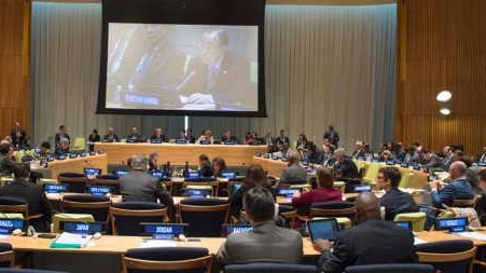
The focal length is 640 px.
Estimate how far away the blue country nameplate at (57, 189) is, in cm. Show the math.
Edge pixels: (44, 187), (67, 187)
Physical size ~ 31.7 cm
Apparent size = 67 - 44 = 23 px
Depth = focal length * physical size / apparent size = 640 * 31.7 / 23 = 882.1 cm
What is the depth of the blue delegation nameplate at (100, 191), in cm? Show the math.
Edge pixels: (88, 190), (113, 190)
Physical size ~ 33.6 cm
Apparent size = 113 - 88 = 25 px
Depth = focal length * physical size / apparent size = 640 * 33.6 / 25 = 860.2 cm
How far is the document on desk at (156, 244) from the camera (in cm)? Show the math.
Edge pixels: (140, 243), (177, 243)
Physical size ~ 29.2 cm
Apparent size = 177 - 140 = 37 px
Depth = focal length * physical size / apparent size = 640 * 29.2 / 37 = 505.1 cm
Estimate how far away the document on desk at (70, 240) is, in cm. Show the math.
Edge pixels: (52, 241), (90, 240)
Physical size ~ 30.3 cm
Apparent size = sqrt((90 - 52)**2 + (241 - 240)**2) = 38 px
Depth = focal length * physical size / apparent size = 640 * 30.3 / 38 = 510.3 cm
